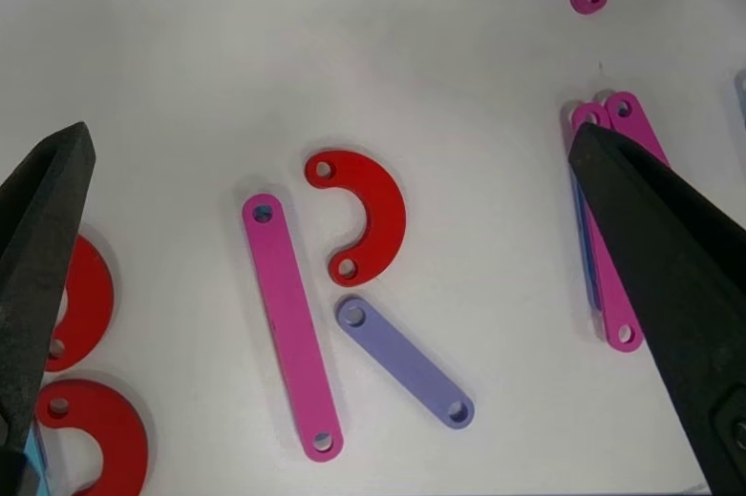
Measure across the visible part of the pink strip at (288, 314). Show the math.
Actual span ≈ 13.2 cm
Endpoints: (257, 195), (326, 460)
Span in pixels = √((326 − 257)² + (460 − 195)²) = 274 px
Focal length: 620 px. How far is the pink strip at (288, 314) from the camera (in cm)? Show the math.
Distance = focal length × actual span / span in pixels = 620 × 13.2 / 274 = 29.9 cm
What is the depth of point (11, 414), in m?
0.081
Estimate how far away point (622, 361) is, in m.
0.325
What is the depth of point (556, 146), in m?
0.331
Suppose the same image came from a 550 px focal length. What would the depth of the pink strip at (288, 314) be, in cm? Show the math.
Distance = focal length × actual span / span in pixels = 550 × 13.2 / 274 = 26.5 cm
